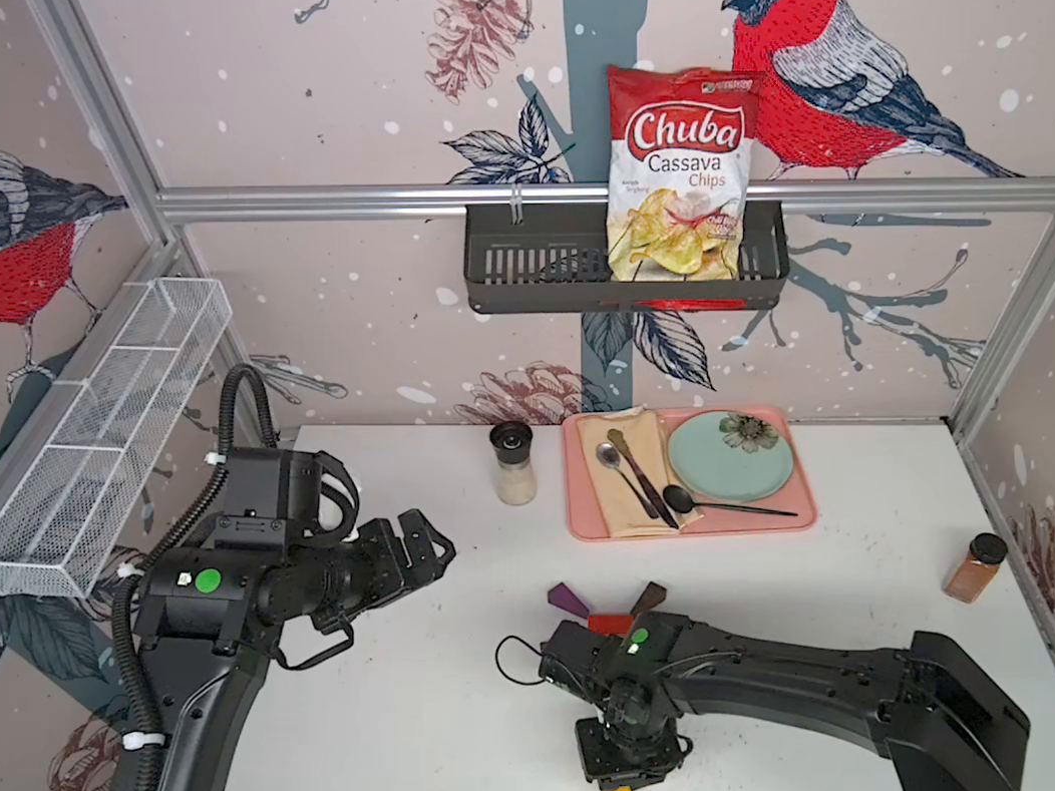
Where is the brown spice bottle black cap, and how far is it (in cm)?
(968, 581), 97.6 cm
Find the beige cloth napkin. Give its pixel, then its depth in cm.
(623, 512), 110.6 cm
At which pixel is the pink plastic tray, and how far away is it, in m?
(654, 473), 1.153 m
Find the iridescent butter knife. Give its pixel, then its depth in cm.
(666, 514), 110.4 cm
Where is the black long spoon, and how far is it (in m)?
(677, 497), 1.108 m
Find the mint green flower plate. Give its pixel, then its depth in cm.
(712, 456), 117.4 cm
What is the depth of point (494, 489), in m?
1.135
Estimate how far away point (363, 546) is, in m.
0.617
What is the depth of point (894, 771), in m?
0.480
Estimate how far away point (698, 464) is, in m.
1.152
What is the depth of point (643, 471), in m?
1.161
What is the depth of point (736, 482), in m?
1.127
